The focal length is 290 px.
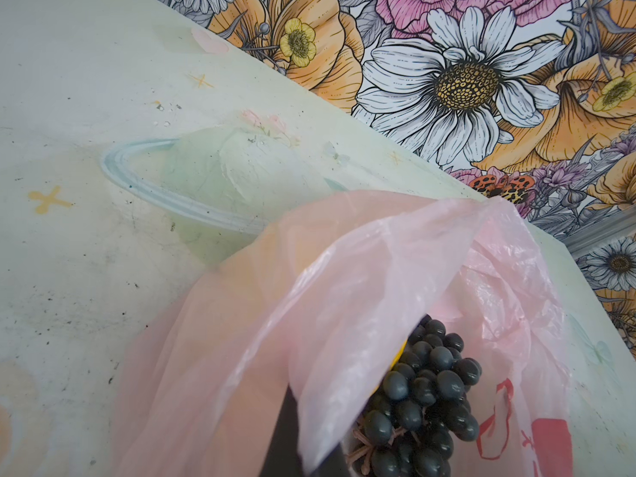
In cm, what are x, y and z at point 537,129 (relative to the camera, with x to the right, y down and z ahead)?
(41.3, -19.4, 56.0)

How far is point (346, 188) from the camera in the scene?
1.262ft

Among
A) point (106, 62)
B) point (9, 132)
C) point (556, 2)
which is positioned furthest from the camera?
point (556, 2)

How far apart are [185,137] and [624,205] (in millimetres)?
954

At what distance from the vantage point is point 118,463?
0.487 ft

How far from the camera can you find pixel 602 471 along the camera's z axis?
366 mm

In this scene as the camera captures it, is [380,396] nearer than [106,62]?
Yes

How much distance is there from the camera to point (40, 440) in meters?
0.137

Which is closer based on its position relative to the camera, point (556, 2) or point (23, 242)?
point (23, 242)

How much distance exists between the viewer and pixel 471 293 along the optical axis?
308 millimetres

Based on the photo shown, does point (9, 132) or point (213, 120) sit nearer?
point (9, 132)

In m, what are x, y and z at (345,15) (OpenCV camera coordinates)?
(0.040, -0.308, 0.422)

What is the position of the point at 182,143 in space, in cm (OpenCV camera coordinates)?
(-13.4, -8.8, 27.7)

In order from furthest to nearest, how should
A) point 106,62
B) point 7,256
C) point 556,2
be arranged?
point 556,2 > point 106,62 > point 7,256

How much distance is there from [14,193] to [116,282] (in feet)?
0.281

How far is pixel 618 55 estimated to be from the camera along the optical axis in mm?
465

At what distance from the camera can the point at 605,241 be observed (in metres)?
0.756

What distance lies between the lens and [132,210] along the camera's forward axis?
8.58 inches

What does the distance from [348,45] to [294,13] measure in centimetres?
9.2

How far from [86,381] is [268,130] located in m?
0.295

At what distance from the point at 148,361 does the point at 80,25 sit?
329 millimetres

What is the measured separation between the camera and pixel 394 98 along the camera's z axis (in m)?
0.515

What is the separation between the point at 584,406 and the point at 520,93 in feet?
1.503
